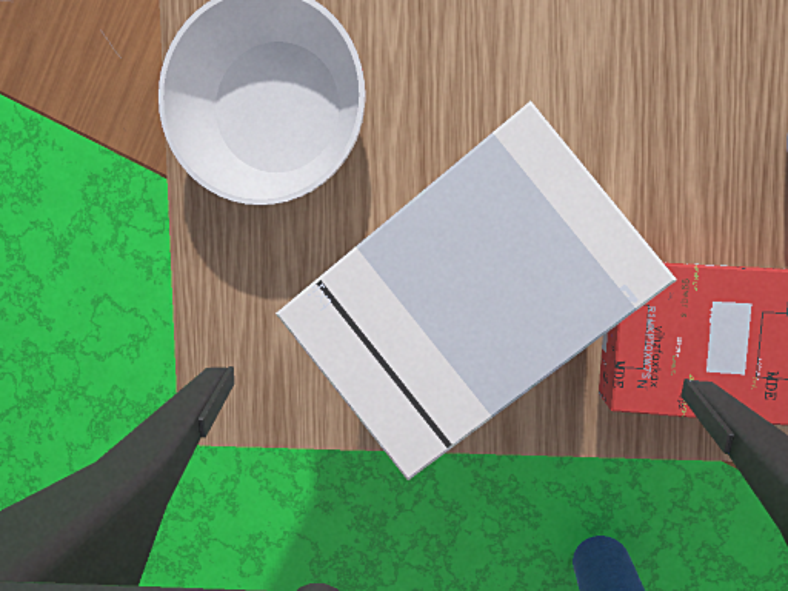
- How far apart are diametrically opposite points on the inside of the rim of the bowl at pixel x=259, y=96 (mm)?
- 89 millimeters
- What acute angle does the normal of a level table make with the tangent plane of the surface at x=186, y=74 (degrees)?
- 30 deg
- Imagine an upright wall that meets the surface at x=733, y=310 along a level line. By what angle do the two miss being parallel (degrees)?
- 90 deg
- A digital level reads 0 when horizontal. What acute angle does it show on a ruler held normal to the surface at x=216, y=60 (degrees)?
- 45 deg
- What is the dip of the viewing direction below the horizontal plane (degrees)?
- 81 deg
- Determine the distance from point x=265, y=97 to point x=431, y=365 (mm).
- 189 millimeters
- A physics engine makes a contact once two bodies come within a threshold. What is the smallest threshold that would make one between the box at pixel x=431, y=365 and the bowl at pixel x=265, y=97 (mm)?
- 44 millimeters
